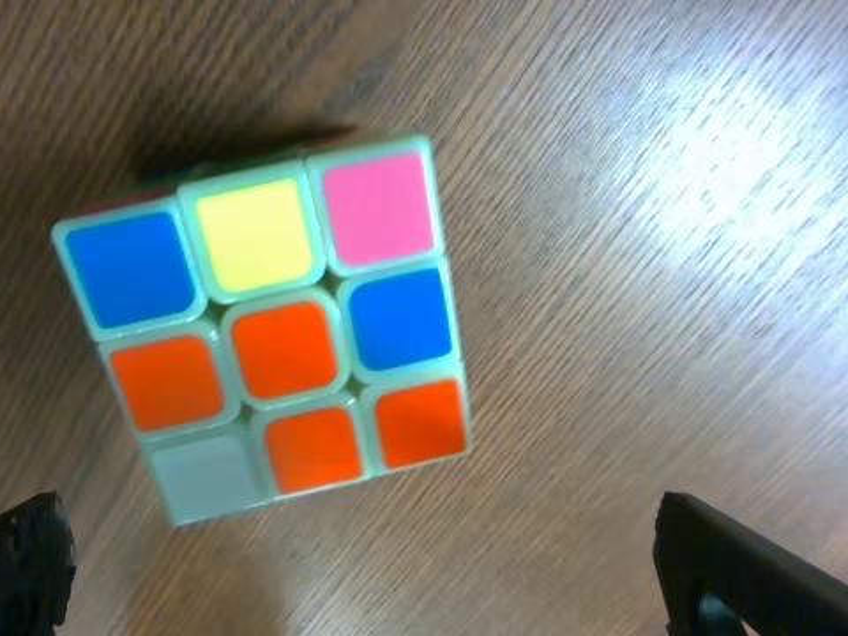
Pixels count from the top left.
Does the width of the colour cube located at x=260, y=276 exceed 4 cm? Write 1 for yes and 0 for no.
1
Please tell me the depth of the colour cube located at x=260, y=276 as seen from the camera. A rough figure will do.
About 9 cm.
